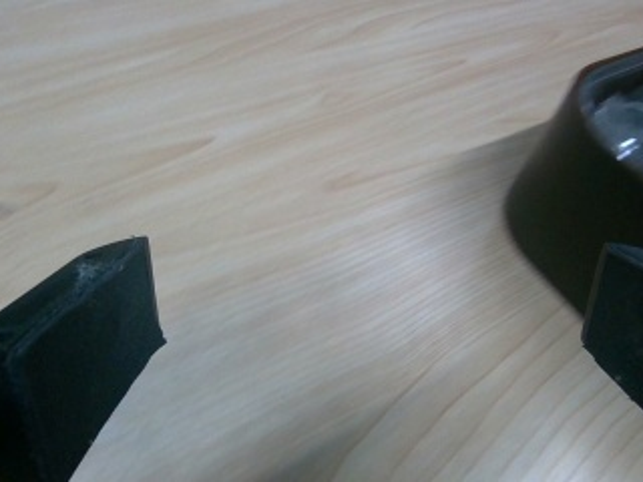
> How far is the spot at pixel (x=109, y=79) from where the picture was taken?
24.1 cm
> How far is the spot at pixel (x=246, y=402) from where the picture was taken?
14.4 cm
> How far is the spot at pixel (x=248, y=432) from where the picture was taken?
13.9 cm
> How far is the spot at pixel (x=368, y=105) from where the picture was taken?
24.6 cm
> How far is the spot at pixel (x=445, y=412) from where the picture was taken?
14.7 cm
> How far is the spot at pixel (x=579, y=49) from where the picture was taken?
30.6 cm
